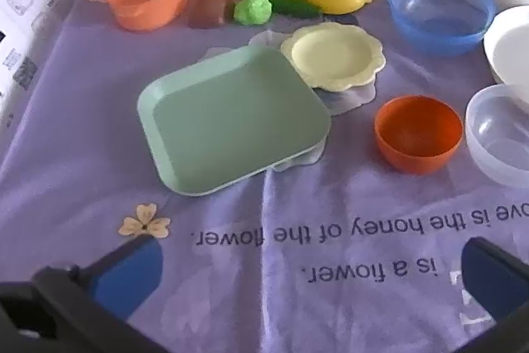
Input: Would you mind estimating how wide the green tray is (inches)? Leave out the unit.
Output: 5.6
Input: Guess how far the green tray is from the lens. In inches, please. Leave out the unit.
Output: 15.6
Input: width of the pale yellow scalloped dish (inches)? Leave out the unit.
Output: 3.5
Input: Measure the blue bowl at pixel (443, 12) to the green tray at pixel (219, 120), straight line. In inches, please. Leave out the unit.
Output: 10.6
